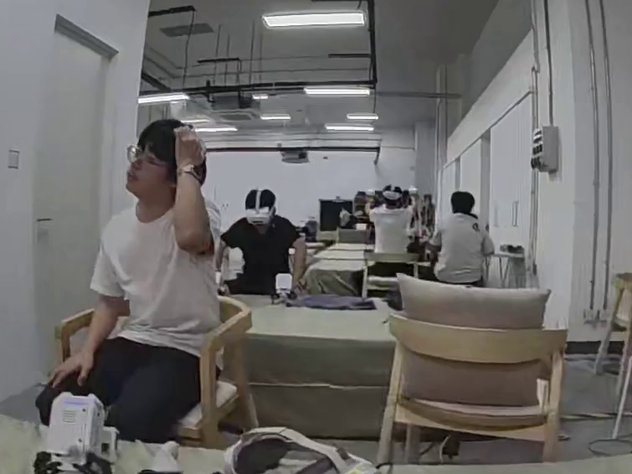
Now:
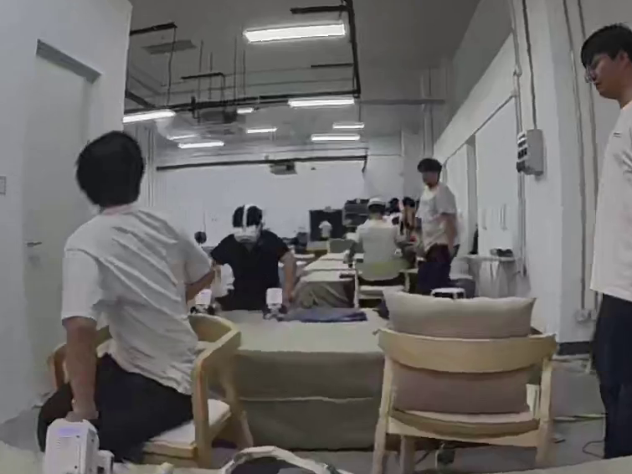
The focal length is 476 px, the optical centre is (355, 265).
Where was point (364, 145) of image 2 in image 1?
[378, 136]
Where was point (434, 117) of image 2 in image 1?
[449, 111]
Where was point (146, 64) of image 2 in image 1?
[163, 46]
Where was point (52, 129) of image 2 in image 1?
[67, 106]
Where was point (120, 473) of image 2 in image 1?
[124, 450]
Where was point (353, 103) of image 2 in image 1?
[369, 94]
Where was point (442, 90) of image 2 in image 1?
[458, 85]
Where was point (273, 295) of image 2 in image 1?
[282, 280]
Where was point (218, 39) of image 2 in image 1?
[236, 24]
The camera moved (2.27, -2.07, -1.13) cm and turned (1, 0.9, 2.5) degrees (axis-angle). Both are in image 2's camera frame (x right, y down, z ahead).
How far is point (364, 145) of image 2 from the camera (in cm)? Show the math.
Same point in image 1: (378, 136)
Lens distortion: small
With the camera's turn undone = (378, 136) rotated by (-1, -0.9, -2.5) degrees = (365, 144)
Shift in x = 365 − 364 = 1 px, too small to triangulate
Depth by eye ≈ 771.8 cm
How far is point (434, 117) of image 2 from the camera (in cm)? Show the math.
Same point in image 1: (449, 111)
Lens distortion: too large to triangulate
Depth by eye ≈ 782.7 cm
